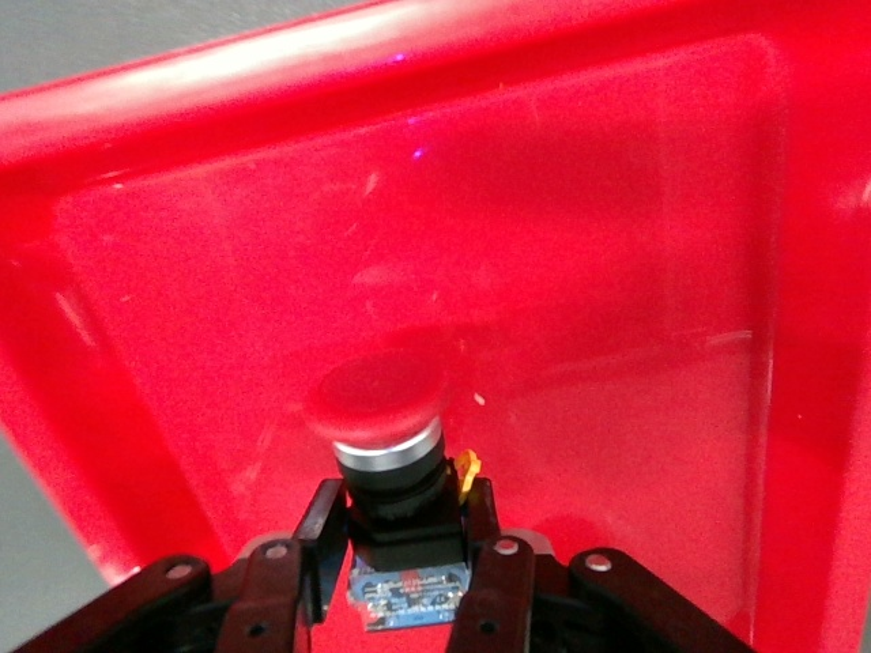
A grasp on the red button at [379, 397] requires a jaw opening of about 0.036 m.
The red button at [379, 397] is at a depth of 0.130 m.
